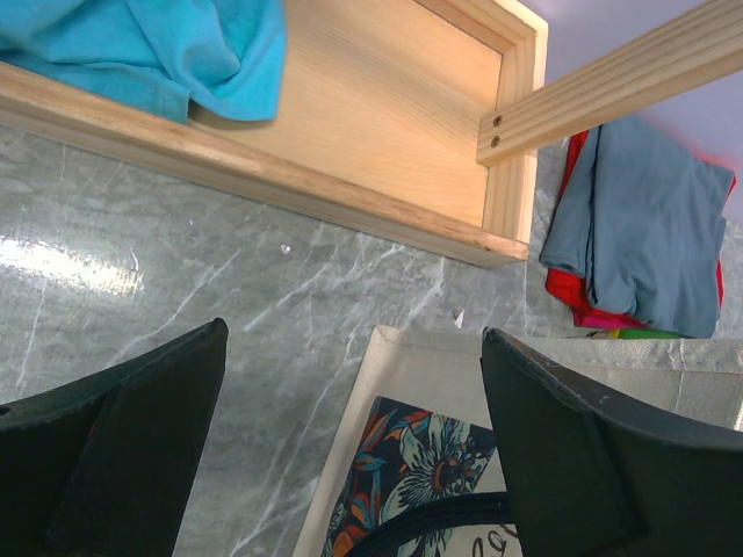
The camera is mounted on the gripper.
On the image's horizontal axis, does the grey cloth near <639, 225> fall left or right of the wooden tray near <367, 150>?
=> right
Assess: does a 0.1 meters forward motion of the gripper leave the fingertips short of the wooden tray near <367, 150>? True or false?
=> true
